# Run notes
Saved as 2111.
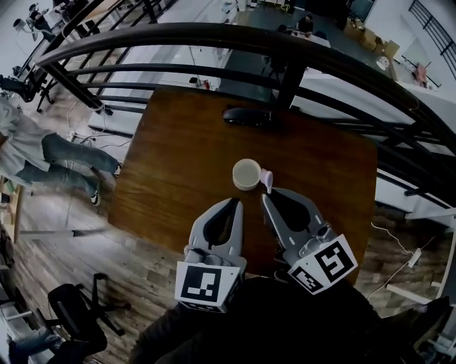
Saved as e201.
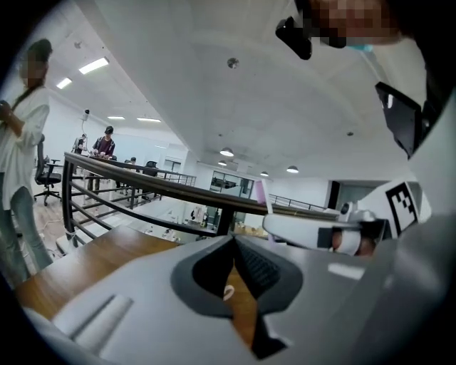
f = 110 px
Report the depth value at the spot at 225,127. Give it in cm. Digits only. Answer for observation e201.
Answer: 385
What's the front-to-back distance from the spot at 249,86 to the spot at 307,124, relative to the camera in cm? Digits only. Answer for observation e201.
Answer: 57
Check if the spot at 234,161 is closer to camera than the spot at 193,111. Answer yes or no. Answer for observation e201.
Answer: No.
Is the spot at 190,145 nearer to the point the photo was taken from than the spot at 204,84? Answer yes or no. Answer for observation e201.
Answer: No.
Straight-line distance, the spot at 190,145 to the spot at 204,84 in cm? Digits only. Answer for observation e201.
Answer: 211
